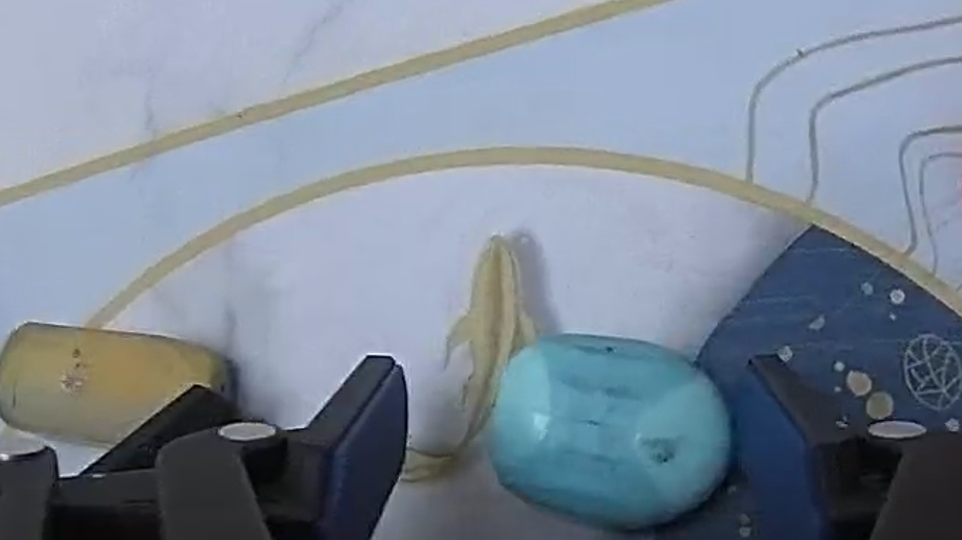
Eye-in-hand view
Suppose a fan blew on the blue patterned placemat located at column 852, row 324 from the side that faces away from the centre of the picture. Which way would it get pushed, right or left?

left

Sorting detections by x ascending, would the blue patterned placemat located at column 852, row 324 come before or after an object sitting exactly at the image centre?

after

